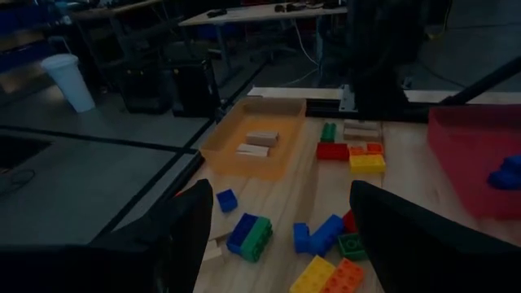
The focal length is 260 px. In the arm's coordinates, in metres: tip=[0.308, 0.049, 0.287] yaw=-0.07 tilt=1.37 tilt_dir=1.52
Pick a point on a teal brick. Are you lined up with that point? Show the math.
Teal brick: pixel (257, 238)
Where the gripper would land if it went straight down: below the picture
Error right in the picture ~ -0.045 m
Error up in the picture ~ 0.184 m
Picture right, in the arm's axes = (cos(yaw), sin(yaw)) = (cos(-0.07), sin(-0.07)) = (0.998, -0.070)
Picture up, in the arm's axes = (-sin(yaw), cos(yaw)) = (0.070, 0.998)
Move = error right * picture right + error up * picture up = -0.045 * (0.998, -0.070) + 0.184 * (0.070, 0.998) = (-0.032, 0.187) m
Goal = tip + move = (0.308, 0.049) + (-0.032, 0.187) = (0.276, 0.236) m
Length of the move = sqrt((-0.032)**2 + 0.187**2) = 0.190 m
Lined up (within 0.02 m)? 0.190 >= 0.02, so no
